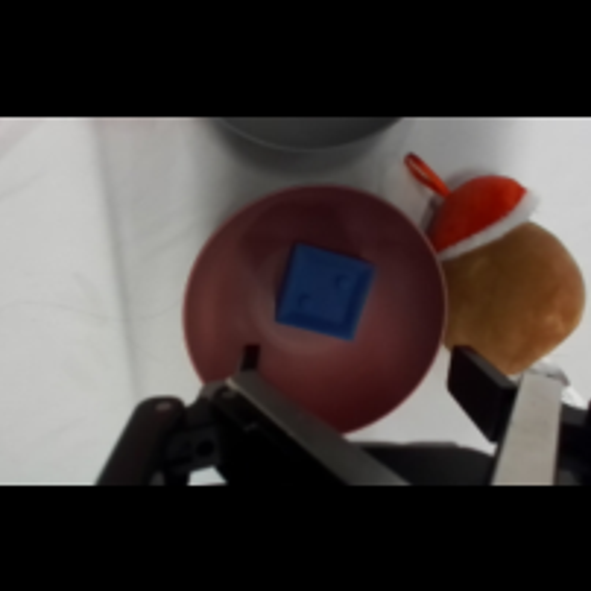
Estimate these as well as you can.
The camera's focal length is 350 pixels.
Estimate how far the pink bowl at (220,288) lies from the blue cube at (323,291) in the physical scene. Around 7.3 cm.
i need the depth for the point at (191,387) Around 29.3 cm.
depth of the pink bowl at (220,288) Around 25.2 cm.
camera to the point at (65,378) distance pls Around 28.2 cm.
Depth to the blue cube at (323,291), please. Around 25.2 cm.
